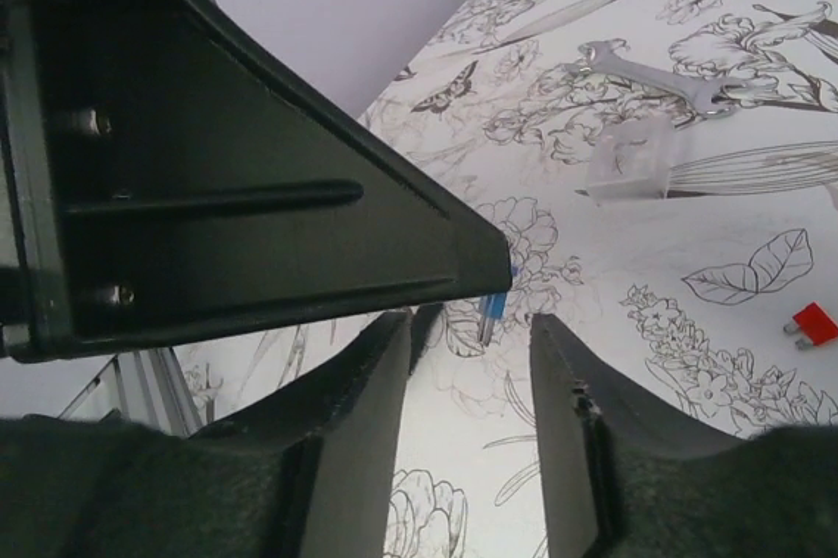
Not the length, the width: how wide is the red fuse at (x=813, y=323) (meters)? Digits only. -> 0.018
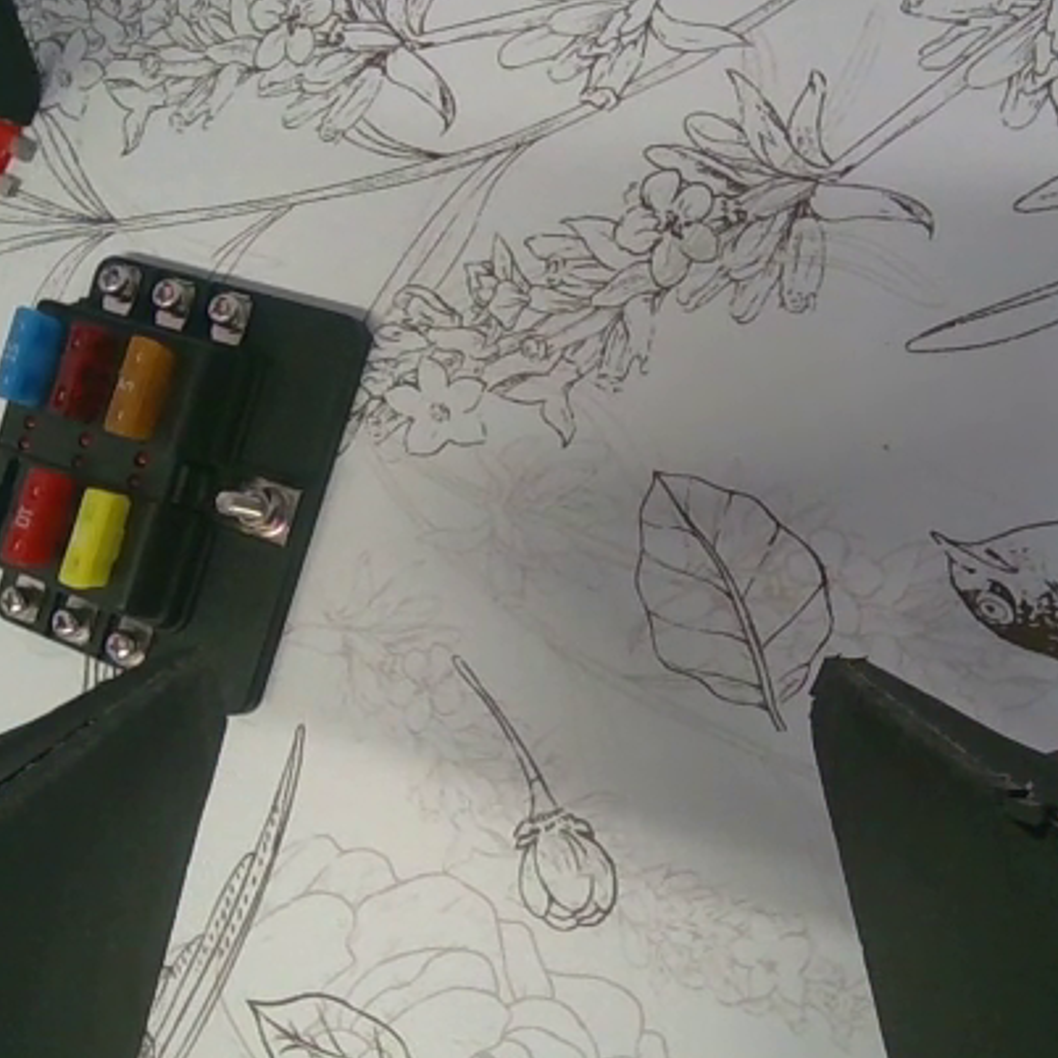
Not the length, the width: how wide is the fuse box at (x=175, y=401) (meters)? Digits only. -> 0.071
